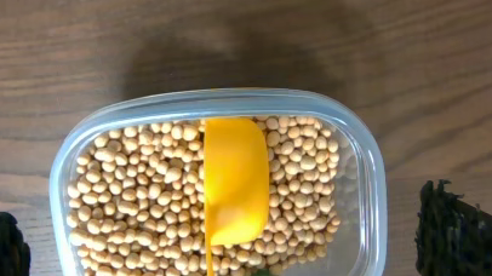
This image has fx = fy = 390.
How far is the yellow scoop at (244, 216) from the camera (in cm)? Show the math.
Physical span ≈ 3.2 cm
Endpoints: (205, 217), (268, 216)
Span in the image = √((268 − 205)² + (217 − 216)²) = 63 px
Depth = focal length × physical span ÷ span in the image = 390 × 3.2 ÷ 63 = 19.8 cm
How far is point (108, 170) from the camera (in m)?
0.196
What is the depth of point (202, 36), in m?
0.249
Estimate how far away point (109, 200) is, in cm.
19.8
